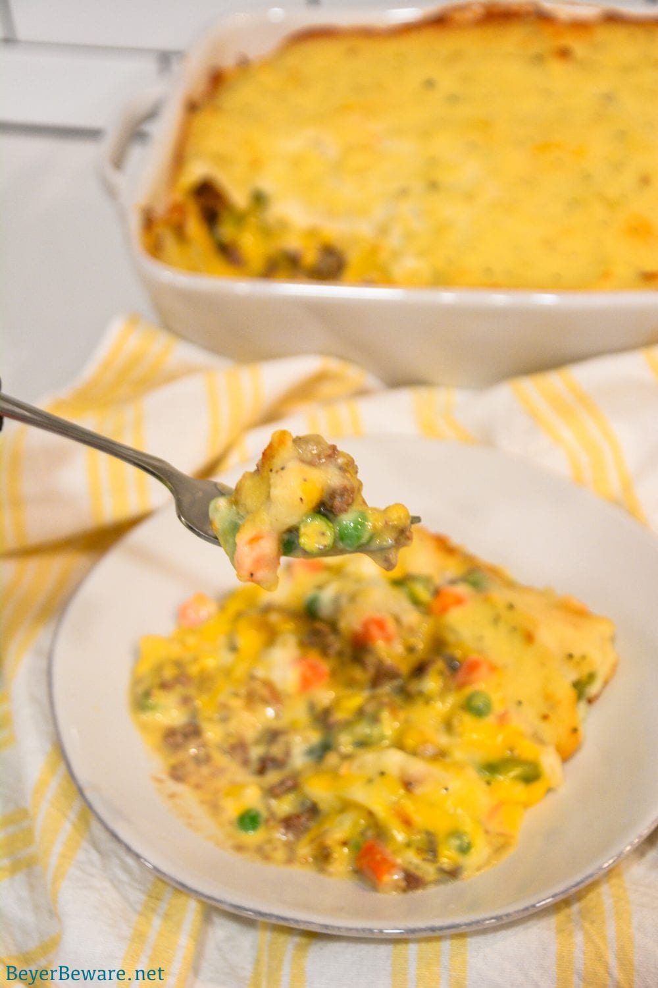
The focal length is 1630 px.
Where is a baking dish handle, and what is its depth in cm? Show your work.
Location: (124, 136)
Edges: (104, 186), (157, 82)
Apparent span = √((157 - 104)² + (186 - 82)²) = 117 px
Actual span ≈ 6.5 cm
Depth = focal length · actual span / apparent span = 1630 · 6.5 / 117 = 90.6 cm
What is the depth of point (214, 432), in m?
0.828
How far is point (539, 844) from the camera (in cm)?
64.0
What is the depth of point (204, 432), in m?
0.827
